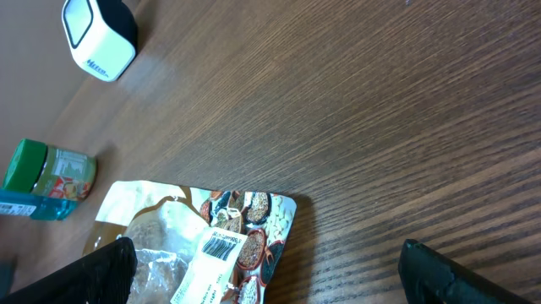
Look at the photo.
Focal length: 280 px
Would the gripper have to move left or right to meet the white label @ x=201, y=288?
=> It's left for the white label @ x=201, y=288.
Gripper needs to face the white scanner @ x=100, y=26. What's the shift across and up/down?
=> Move 23 cm left and 7 cm up to align with the white scanner @ x=100, y=26.
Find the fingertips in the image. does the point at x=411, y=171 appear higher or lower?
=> The point at x=411, y=171 is higher in the image.
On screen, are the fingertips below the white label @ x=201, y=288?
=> No.
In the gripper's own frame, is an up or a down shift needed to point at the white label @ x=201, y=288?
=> To aim directly at the white label @ x=201, y=288, the end effector must shift, in its own frame, down.
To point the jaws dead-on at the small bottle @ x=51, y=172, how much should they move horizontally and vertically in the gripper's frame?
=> In the end effector's frame, pointing the fingers straight at the small bottle @ x=51, y=172 calls for a shift of 26 cm left and 9 cm down.
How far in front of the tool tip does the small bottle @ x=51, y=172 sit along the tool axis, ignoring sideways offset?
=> 22 cm.
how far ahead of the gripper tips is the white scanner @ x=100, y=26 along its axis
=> About 34 cm.
